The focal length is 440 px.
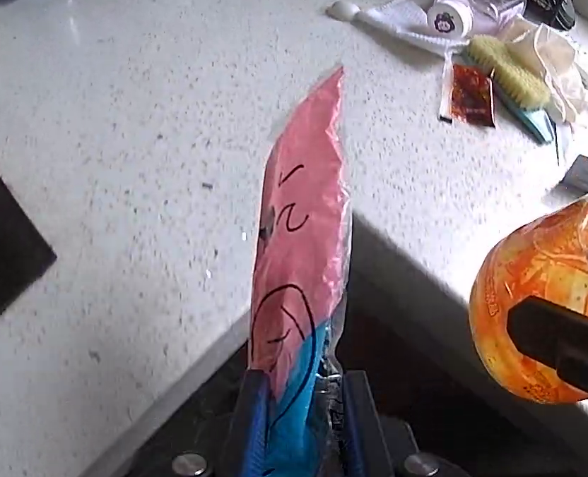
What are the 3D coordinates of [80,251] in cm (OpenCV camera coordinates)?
(-11.7, 0.6, 21.7)

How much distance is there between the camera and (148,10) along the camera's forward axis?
1.118 ft

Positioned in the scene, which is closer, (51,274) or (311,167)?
(311,167)

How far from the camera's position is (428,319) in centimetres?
25.8

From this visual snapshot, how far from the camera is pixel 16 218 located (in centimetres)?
21.8

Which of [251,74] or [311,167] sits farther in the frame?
[251,74]

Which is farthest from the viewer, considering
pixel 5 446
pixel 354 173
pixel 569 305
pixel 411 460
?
pixel 354 173

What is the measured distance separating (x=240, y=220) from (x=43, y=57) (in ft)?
0.802

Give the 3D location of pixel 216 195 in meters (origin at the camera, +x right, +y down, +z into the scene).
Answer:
(-0.044, -0.025, 0.243)

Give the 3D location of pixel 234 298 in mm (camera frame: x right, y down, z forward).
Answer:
(-30, 29, 213)

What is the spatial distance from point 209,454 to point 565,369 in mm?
87

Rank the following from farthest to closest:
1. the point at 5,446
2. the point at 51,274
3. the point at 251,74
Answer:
the point at 251,74 → the point at 51,274 → the point at 5,446

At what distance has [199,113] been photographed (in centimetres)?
27.5

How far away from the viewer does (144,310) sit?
0.205 m

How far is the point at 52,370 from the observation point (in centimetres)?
18.4

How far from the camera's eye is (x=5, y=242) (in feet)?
0.690

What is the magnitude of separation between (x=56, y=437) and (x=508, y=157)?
1.085 feet

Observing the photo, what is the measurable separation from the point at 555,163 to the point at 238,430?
1.029ft

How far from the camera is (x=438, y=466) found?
0.230ft

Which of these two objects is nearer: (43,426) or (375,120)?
(43,426)

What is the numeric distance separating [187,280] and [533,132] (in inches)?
10.93

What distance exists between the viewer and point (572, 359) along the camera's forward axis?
87mm

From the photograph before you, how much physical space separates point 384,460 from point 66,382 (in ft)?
0.561
